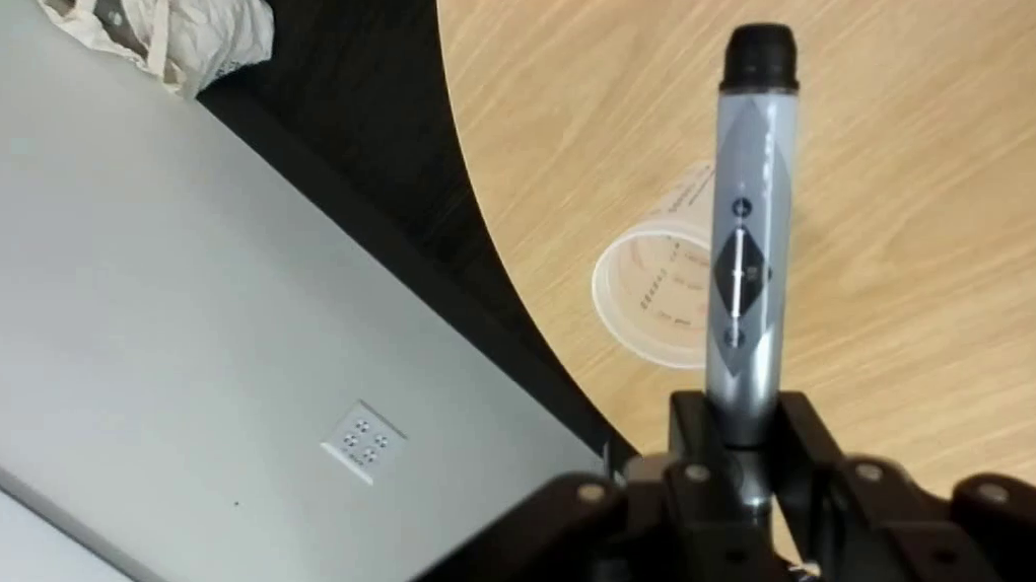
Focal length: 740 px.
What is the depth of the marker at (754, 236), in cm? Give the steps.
Physical span ≈ 1.5 cm
Edge pixels: (712, 234), (788, 238)
Apparent span = √((788 - 712)² + (238 - 234)²) = 76 px
Distance from the camera = focal length × physical span / apparent span = 740 × 1.5 / 76 = 14.6 cm
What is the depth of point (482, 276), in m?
1.584
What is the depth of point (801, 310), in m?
0.511
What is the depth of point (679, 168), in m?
0.477
